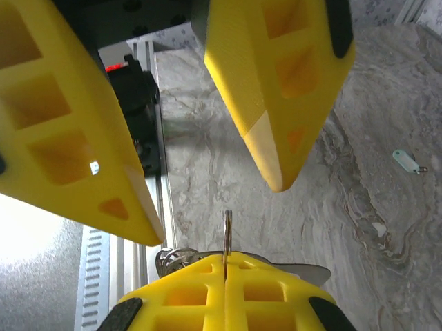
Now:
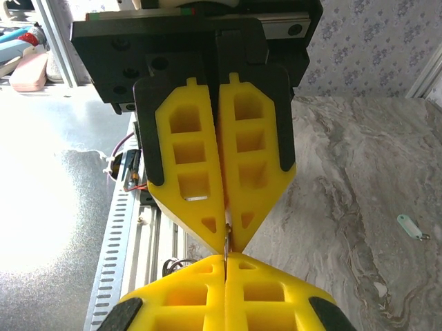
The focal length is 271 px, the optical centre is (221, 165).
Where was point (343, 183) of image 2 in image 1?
[333, 125]
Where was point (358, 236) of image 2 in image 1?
[353, 179]
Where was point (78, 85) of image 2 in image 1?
hidden
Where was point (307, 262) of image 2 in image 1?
[302, 212]
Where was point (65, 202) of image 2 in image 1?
hidden
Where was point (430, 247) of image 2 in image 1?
[428, 180]
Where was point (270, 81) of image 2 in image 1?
moved
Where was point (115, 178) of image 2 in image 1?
hidden
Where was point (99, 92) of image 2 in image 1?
moved
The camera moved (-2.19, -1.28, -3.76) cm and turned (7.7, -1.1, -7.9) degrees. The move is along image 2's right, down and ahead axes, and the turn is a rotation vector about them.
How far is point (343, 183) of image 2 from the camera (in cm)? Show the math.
In image 1: (333, 125)
Lens distortion: small
Without the rotation = (333, 125) rotated by (-7.7, 1.1, 7.9) degrees = (340, 178)
Parallax in y = 178 - 183 = -5 px, too small to triangulate
Depth ~ 54.2 cm
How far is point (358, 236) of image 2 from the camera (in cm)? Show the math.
In image 1: (353, 179)
Lens distortion: small
Without the rotation = (353, 179) rotated by (-7.7, 1.1, 7.9) degrees = (356, 235)
Parallax in x = 356 - 358 = -2 px, too small to triangulate
Depth ~ 46.1 cm
